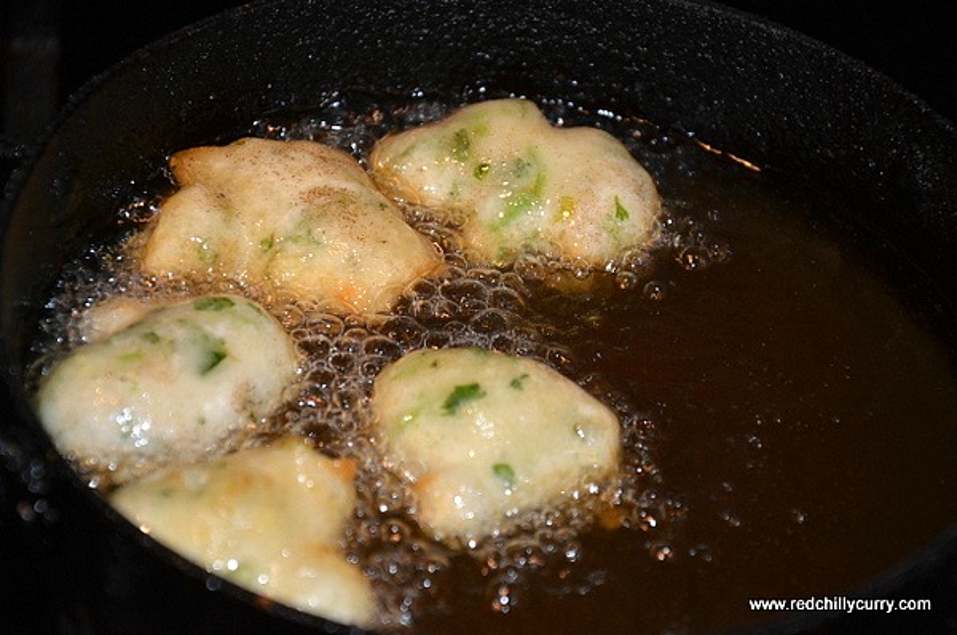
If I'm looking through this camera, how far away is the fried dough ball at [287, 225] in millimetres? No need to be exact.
The camera is 404 mm from the fried dough ball at [287, 225].
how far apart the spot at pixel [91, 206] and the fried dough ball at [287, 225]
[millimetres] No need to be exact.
About 47 mm.
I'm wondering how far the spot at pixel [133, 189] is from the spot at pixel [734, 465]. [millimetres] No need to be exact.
It comes to 152 mm.
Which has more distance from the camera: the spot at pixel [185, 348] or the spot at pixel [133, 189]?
My answer is the spot at pixel [133, 189].
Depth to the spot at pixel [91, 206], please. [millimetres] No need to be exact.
About 416 mm from the camera.
